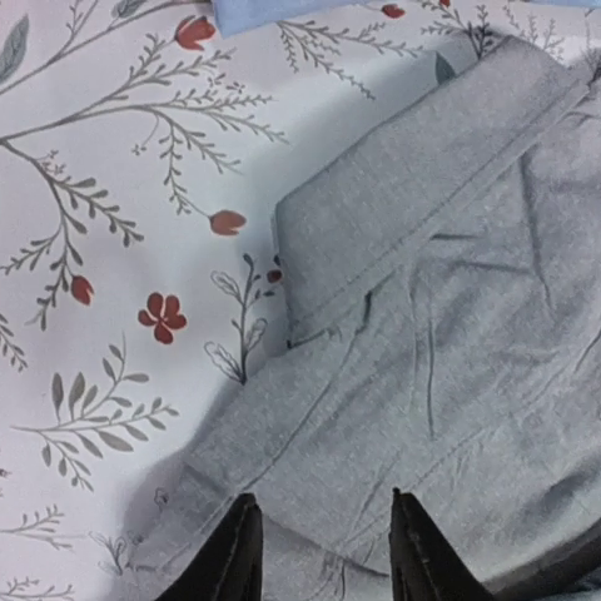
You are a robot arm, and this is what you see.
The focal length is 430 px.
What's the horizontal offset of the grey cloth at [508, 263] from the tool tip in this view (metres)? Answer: Right: 0.075 m
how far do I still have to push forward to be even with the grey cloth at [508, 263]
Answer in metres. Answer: About 0.093 m
